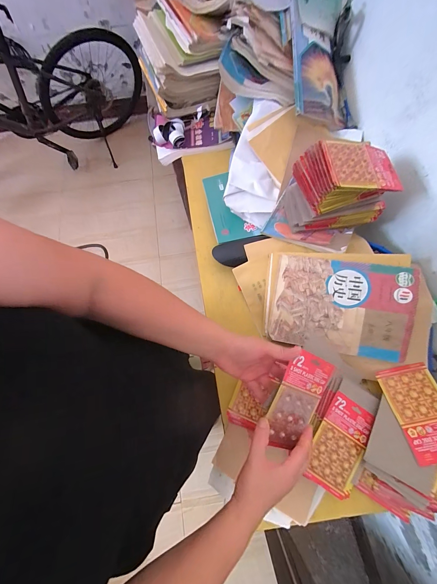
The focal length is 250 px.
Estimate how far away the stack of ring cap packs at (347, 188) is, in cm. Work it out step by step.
Endpoints: (286, 187), (402, 187)
Real size ~ 23.2 cm
Size in pixels = 402 - 286 = 116 px
Depth = focal length * real size / size in pixels = 250 * 23.2 / 116 = 50.0 cm
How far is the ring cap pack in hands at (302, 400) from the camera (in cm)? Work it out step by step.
Endpoints: (321, 358), (277, 447)
Real size ~ 15.4 cm
Size in pixels = sqrt((321 - 277)**2 + (447 - 358)**2) = 99 px
Depth = focal length * real size / size in pixels = 250 * 15.4 / 99 = 38.9 cm
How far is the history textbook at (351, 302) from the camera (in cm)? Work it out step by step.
Endpoints: (268, 290), (414, 316)
Real size ~ 30.3 cm
Size in pixels = sqrt((414 - 268)**2 + (316 - 290)**2) = 148 px
Depth = focal length * real size / size in pixels = 250 * 30.3 / 148 = 51.2 cm
